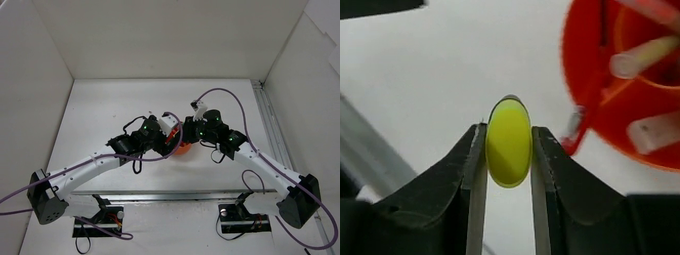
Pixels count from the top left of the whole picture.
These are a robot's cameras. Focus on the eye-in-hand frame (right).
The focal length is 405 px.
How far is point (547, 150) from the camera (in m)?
0.115
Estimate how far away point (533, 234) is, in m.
0.355
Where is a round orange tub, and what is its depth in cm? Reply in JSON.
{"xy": [586, 78], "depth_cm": 26.3}
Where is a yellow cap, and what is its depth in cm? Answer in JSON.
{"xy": [508, 141], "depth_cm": 12.9}
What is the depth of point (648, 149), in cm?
23.9
